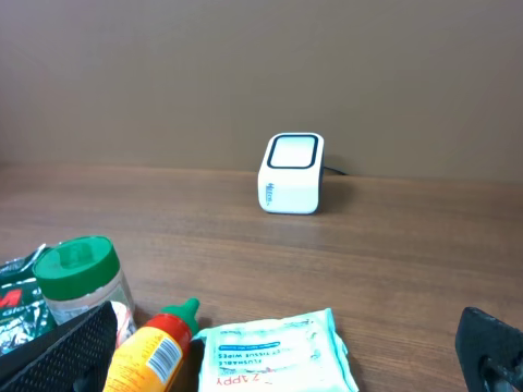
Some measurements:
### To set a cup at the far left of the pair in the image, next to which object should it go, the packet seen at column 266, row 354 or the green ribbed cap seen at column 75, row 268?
The green ribbed cap

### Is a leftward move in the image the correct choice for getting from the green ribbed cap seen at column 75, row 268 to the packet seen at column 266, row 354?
No

